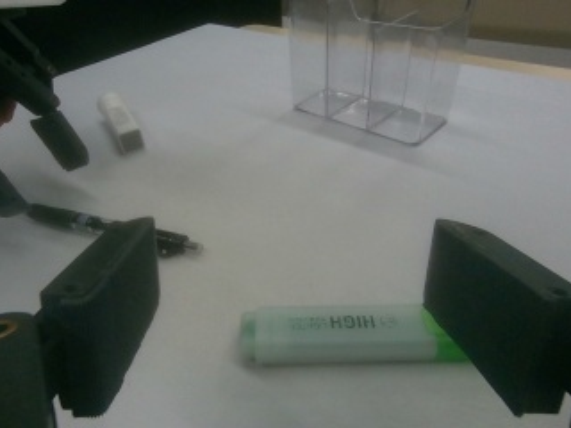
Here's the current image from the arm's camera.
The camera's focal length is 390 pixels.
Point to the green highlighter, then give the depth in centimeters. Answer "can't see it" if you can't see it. <343, 336>, 16 cm
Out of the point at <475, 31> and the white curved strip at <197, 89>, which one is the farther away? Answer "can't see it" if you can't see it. can't see it
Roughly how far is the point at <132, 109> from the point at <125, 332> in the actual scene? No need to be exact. It comes to 37 cm.
